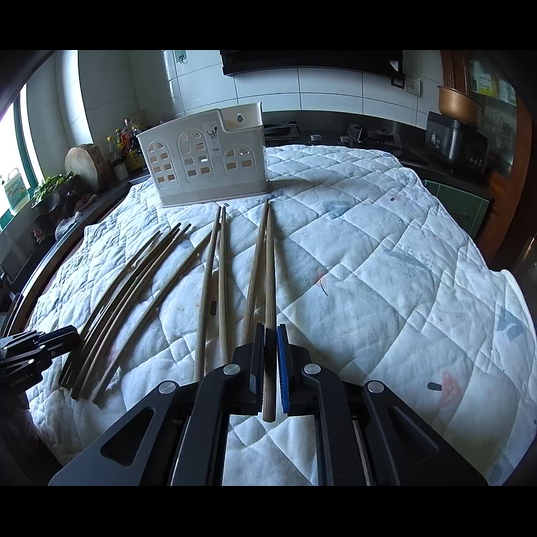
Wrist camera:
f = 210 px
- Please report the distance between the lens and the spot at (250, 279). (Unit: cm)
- approx. 17.6 cm
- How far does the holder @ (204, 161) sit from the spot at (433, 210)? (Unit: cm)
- approx. 35.9 cm
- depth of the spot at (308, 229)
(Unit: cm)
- approx. 22.3 cm
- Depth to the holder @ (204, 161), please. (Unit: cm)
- approx. 25.1 cm
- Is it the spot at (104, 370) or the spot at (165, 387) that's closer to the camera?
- the spot at (165, 387)
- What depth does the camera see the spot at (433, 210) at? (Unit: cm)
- approx. 23.8 cm
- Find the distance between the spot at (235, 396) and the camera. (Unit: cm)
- approx. 6.8 cm
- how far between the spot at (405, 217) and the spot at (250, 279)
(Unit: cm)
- approx. 22.4 cm
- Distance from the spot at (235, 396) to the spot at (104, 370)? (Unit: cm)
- approx. 14.9 cm
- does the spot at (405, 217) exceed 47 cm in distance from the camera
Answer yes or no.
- no
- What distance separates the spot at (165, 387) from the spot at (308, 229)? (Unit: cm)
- approx. 20.4 cm
